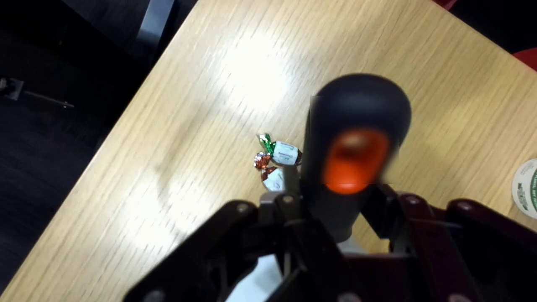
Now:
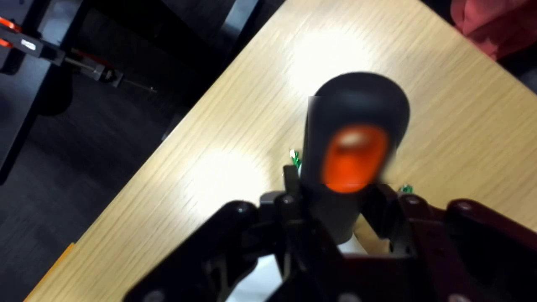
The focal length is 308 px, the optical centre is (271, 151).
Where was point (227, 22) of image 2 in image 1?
[143, 27]
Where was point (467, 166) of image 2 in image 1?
[444, 116]
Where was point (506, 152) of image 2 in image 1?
[476, 96]
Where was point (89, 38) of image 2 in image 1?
out of view
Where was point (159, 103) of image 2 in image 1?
[77, 129]
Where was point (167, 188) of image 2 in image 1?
[112, 211]
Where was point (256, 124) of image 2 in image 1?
[213, 110]
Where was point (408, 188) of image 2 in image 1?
hidden
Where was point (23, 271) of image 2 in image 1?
out of view
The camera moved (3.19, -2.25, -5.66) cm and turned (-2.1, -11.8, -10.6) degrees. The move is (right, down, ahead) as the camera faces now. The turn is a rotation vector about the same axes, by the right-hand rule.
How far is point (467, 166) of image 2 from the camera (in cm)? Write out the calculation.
In image 1: (444, 116)
Lens distortion: small
Without the rotation = (444, 116) rotated by (2.1, 11.8, 10.6) degrees = (546, 142)
Disparity in x = 546 - 467 = 79 px
Pixels from centre = 546 - 271 = 275 px
Depth = (focal length × move right - pixels from centre × move ahead) / disparity = (308 × 3.19 - 275 × (-5.66)) / 79 = (982.52 - (-1556.5)) / 79 = 2539.02 / 79 = 32.1 cm
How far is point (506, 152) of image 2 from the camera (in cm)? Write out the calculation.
In image 1: (476, 96)
Lens distortion: small
Without the rotation = (476, 96) rotated by (2.1, 11.8, 10.6) degrees = (595, 126)
Disparity in x = 595 - 506 = 89 px
Pixels from centre = 595 - 271 = 324 px
Depth = (focal length × move right - pixels from centre × move ahead) / disparity = (308 × 3.19 - 324 × (-5.66)) / 89 = (982.52 - (-1833.84)) / 89 = 2816.36 / 89 = 31.6 cm
